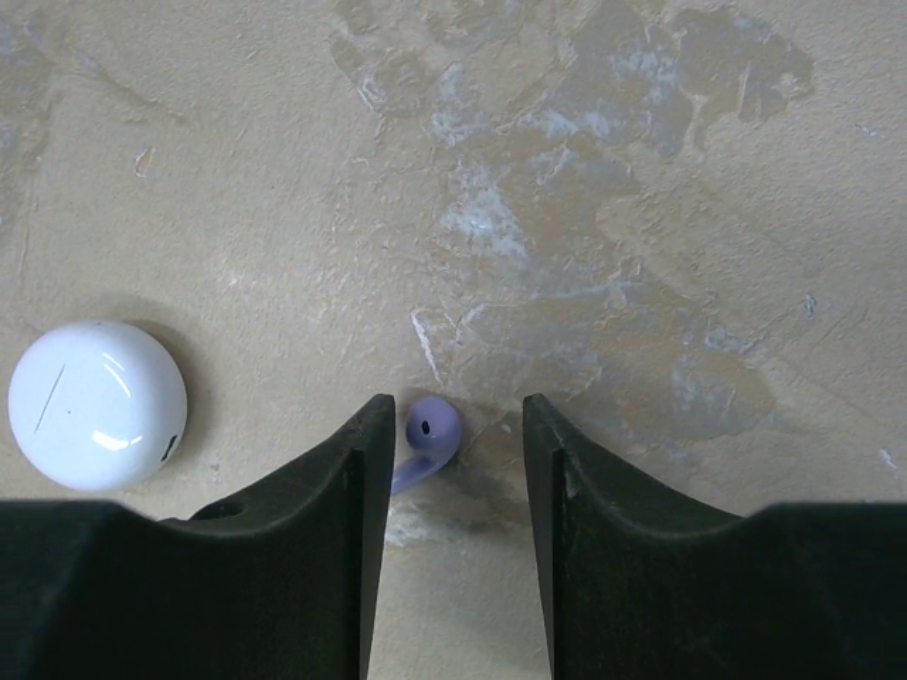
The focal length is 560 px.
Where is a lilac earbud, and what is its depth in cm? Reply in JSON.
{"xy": [432, 421], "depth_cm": 15.2}
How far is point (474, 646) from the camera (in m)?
0.160
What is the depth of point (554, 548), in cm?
9.4
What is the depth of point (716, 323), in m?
0.146
